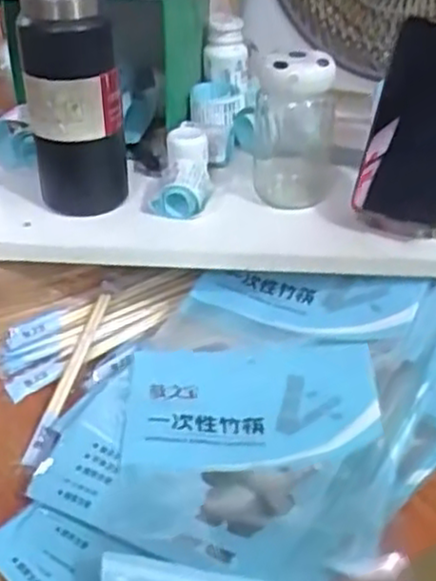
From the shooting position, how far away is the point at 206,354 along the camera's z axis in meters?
0.621

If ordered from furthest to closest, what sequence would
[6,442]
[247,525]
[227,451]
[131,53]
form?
[131,53], [6,442], [227,451], [247,525]

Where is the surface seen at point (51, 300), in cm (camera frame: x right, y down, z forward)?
(-16.1, 1.0, 70.4)

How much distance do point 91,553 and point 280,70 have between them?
0.407 metres

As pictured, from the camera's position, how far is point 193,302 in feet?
2.195

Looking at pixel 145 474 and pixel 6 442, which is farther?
pixel 6 442

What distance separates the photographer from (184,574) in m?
0.455

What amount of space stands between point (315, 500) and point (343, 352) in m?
0.147

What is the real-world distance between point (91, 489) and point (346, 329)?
256 millimetres

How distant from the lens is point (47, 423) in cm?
59.5

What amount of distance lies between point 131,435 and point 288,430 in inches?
4.75

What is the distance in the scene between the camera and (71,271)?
0.696 metres

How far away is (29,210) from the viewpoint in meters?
0.683

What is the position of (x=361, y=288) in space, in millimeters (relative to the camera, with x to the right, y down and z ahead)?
(125, -1, 648)

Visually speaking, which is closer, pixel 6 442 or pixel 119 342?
pixel 6 442

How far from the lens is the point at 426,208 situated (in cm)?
62.4

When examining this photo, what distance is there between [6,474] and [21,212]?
24.3cm

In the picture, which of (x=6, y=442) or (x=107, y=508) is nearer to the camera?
(x=107, y=508)

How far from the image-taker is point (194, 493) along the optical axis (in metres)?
0.514

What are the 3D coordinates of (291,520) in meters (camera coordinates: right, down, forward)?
(0.050, 0.157, 0.492)

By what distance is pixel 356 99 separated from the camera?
0.835 meters

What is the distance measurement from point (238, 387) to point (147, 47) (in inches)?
16.15

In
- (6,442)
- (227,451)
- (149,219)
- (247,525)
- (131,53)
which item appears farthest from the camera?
(131,53)
